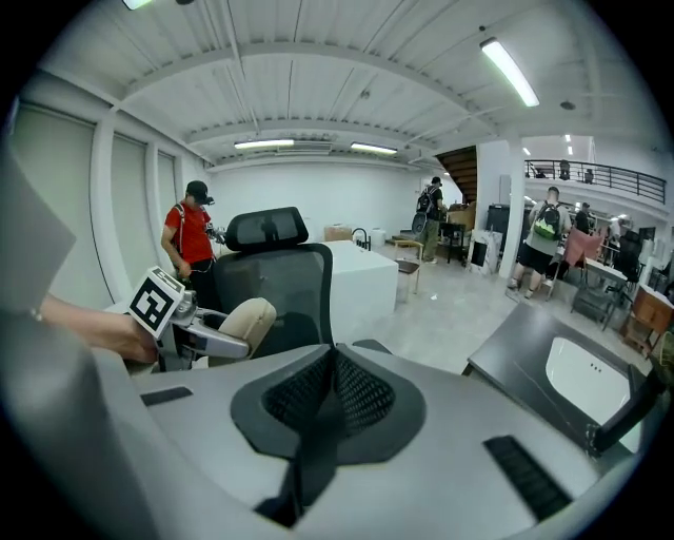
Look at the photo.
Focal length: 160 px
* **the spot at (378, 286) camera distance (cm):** 151.1
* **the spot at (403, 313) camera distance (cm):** 166.4
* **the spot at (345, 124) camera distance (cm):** 256.8
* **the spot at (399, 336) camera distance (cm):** 134.4
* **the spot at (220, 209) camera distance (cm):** 375.4
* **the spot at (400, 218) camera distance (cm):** 531.9
